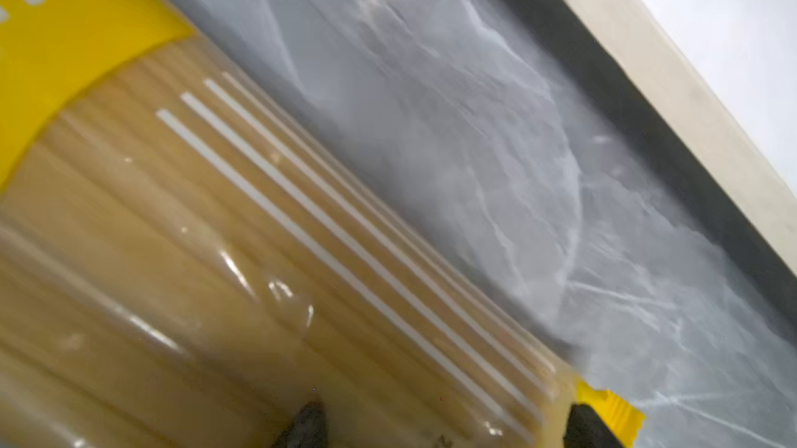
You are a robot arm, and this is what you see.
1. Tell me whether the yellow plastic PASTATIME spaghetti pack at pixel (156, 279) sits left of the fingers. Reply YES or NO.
YES.
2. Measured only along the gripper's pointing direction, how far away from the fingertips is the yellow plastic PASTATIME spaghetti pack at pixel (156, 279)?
0.6 centimetres.
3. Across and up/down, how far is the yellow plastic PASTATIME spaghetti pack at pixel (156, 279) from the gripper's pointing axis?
Left by 5.9 centimetres / up by 3.7 centimetres.
